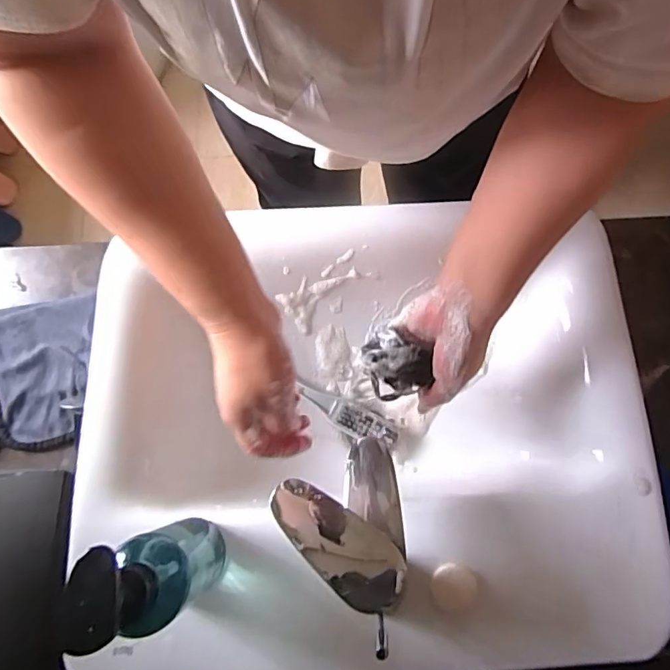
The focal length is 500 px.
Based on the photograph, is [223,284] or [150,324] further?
[150,324]

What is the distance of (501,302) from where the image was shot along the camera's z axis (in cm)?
41.1

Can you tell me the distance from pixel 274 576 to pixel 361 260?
31.4cm

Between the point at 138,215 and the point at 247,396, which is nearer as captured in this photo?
the point at 138,215

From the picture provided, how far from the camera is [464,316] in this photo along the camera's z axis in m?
0.421

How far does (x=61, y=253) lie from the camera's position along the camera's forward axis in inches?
26.11

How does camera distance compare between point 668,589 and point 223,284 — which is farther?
point 668,589

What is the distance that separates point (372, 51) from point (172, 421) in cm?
42.1

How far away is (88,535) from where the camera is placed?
1.618ft

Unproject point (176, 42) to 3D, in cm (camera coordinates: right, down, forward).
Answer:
(-8.3, -15.5, 25.4)

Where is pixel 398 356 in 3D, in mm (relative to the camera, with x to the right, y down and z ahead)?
(64, 18, 485)

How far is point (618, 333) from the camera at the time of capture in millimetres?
496

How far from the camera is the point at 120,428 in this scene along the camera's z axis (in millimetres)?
520

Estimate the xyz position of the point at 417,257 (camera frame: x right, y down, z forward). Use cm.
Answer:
(9.2, -8.8, 53.0)

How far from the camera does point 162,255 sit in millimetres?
363

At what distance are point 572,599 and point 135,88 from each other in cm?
54.4

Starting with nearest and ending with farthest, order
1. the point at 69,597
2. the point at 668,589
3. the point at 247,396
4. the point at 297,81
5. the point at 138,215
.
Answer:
1. the point at 297,81
2. the point at 69,597
3. the point at 138,215
4. the point at 247,396
5. the point at 668,589

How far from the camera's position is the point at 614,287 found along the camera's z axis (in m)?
0.500

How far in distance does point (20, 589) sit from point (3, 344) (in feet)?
0.870

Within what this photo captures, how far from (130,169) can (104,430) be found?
280 millimetres

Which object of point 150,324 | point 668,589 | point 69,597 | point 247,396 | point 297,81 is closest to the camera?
point 297,81

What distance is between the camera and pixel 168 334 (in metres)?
0.548

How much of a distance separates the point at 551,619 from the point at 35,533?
20.30 inches
